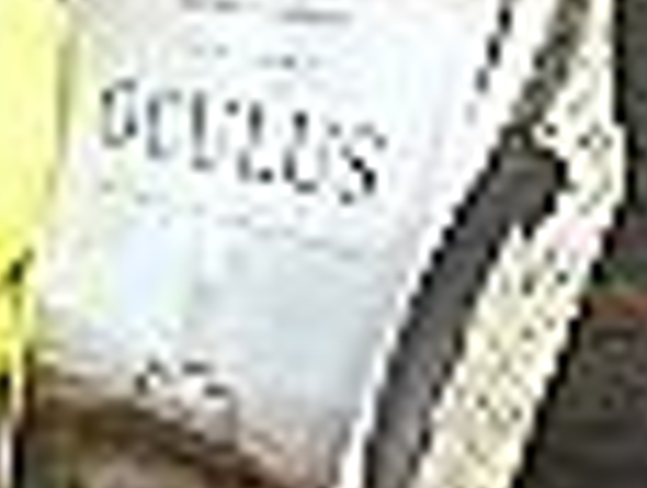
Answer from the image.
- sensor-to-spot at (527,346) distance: 382 mm.
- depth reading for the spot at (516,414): 394 mm.
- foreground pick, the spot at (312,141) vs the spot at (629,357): The spot at (312,141).
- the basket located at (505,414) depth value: 378 mm.
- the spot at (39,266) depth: 413 mm.
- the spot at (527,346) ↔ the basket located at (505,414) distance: 27 mm.
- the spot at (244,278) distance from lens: 370 mm.
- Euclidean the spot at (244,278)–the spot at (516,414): 120 mm.
